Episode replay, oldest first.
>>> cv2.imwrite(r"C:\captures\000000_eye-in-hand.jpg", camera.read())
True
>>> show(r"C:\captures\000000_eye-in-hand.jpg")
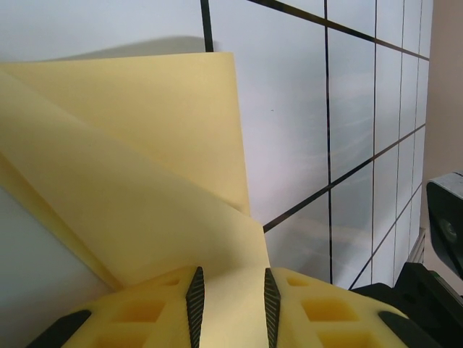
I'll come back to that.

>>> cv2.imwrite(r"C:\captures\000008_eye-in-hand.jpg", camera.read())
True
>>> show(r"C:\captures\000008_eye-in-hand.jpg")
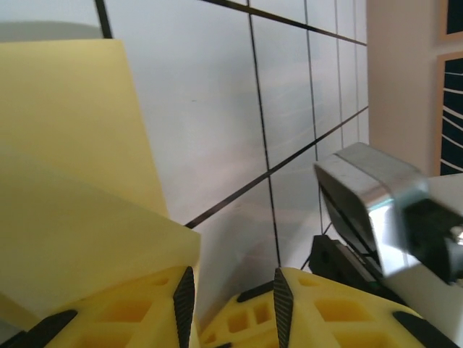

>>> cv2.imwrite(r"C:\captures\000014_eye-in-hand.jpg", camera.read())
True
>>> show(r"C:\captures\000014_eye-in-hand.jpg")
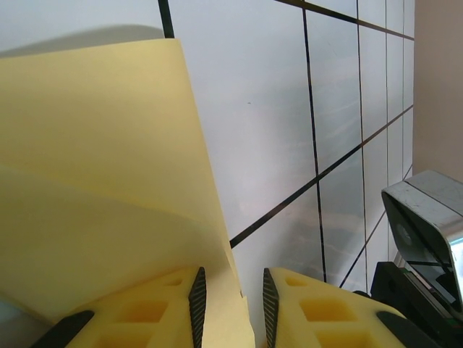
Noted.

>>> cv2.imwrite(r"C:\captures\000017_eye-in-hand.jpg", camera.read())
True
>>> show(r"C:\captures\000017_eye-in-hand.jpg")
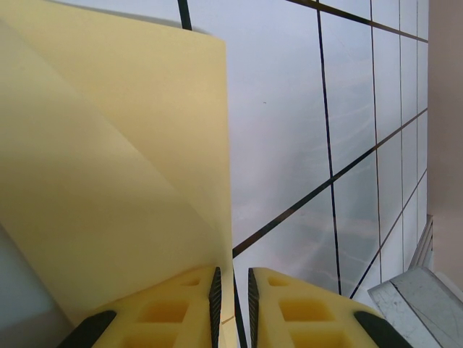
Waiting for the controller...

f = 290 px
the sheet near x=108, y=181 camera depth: 3 in
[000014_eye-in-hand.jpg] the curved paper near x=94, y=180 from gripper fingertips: 2 in
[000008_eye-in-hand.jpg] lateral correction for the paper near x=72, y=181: Left
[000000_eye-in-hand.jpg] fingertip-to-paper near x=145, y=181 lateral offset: Left 1 in
